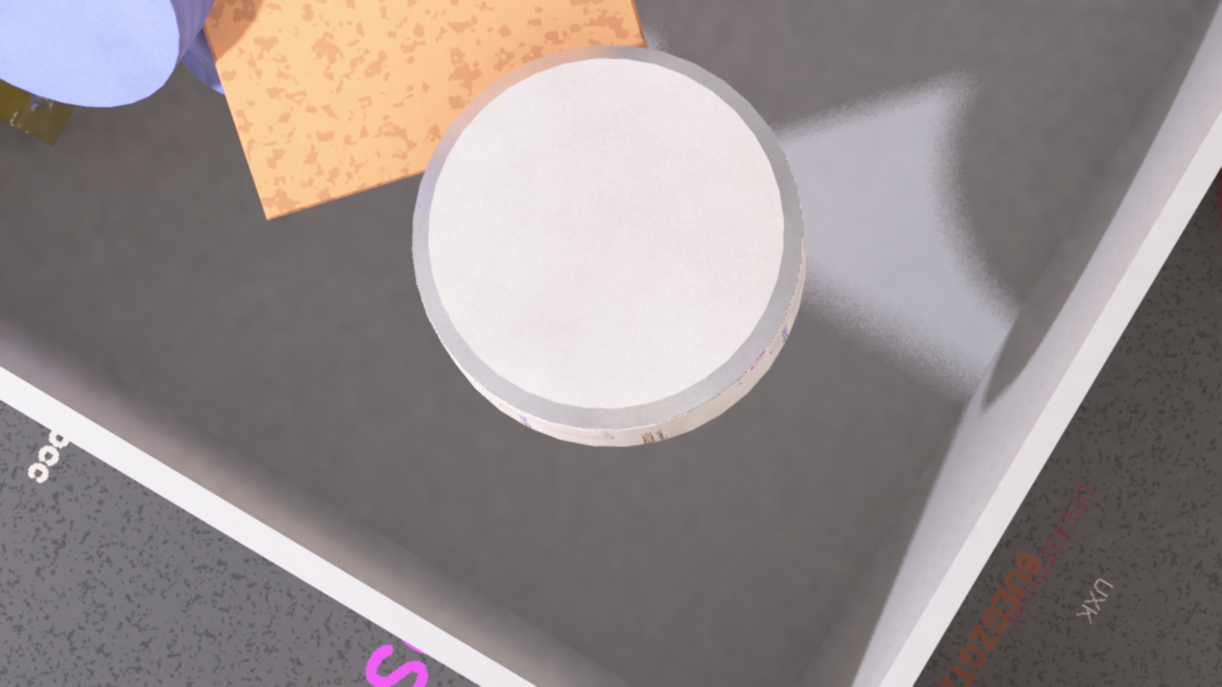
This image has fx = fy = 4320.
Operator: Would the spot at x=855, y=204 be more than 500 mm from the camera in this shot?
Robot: yes
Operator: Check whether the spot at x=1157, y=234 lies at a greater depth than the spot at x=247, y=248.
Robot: no
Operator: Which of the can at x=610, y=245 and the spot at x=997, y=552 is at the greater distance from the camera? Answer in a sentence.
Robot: The spot at x=997, y=552 is further.
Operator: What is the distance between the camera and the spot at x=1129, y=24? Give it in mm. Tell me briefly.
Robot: Estimated at 1118 mm.
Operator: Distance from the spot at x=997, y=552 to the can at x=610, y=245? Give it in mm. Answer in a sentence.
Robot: They're about 225 mm apart.
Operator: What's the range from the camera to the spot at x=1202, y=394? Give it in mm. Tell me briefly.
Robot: Estimated at 1119 mm.
